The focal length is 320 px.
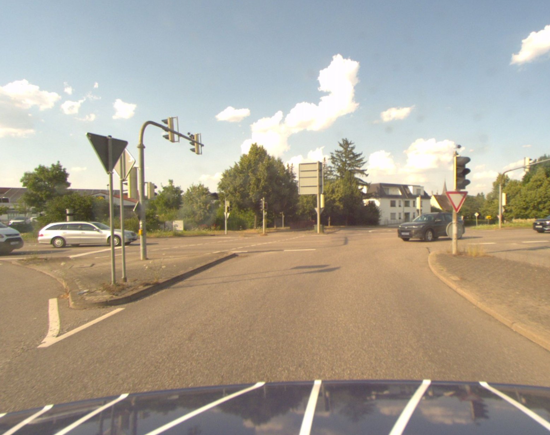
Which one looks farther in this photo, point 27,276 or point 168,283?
point 27,276

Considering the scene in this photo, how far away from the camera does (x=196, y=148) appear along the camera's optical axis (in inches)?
757

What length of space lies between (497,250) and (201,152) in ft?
52.6

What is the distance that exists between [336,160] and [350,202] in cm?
1323

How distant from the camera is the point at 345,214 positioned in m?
56.5

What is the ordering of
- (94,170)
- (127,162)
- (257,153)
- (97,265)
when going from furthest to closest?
(257,153) → (97,265) → (127,162) → (94,170)

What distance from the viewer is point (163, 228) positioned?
37182 millimetres

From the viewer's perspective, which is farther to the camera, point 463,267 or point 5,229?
point 5,229

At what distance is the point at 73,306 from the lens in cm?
642

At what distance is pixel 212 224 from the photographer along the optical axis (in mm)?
40469

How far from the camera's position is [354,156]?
63521 millimetres

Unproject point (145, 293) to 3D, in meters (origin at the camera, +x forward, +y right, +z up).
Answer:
(6.96, -2.55, -1.55)

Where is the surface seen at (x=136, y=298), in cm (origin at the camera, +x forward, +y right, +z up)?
(675, -264, -157)

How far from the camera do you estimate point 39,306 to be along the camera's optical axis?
7.02 meters

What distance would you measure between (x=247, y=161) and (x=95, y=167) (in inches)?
1162

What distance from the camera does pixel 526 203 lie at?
151ft

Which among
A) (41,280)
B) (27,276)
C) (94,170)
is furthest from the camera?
(27,276)

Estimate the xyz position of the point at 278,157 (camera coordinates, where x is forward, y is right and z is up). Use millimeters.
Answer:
(41616, 837, 7674)

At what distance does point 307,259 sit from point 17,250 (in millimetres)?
13796

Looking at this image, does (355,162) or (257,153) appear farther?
(355,162)

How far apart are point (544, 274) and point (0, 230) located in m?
20.9

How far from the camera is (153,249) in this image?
18235 millimetres

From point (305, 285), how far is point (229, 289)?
1754 mm
